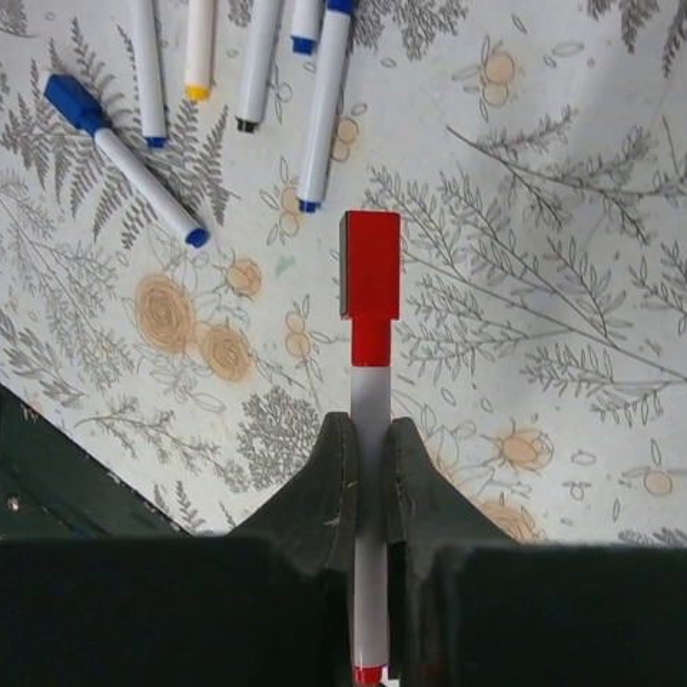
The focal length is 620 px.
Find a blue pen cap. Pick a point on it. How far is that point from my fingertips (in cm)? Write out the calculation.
Where the fingertips would meet: at (376, 427), depth ≈ 14.9 cm
Blue pen cap: at (67, 96), depth ≈ 28.2 cm
Forward = object depth - fingertip depth = 28.2 - 14.9 = 13.3 cm
Right of the fingertips ≈ -14.2 cm
Down from the fingertips ≈ -13.5 cm
Straight-line distance = √(forward² + right² + down²) = √(13.3² + (-14.2)² + (-13.5)²) = 23.7 cm
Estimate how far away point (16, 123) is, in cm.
32.0
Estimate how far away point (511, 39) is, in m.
0.198
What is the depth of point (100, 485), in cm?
36.6
